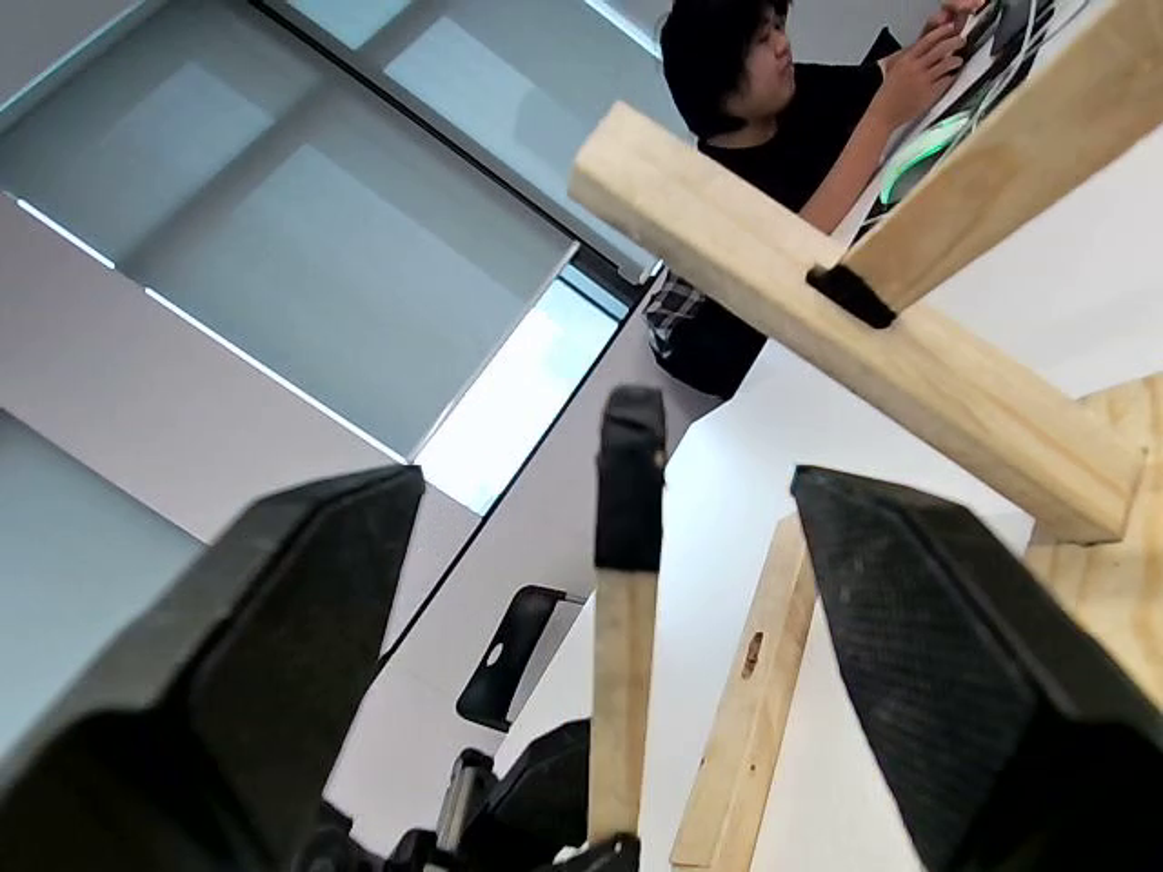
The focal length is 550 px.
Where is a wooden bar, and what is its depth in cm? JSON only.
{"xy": [1093, 100], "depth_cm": 10.9}
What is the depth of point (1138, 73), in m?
0.101
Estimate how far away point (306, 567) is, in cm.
6.3
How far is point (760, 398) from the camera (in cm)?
67.7
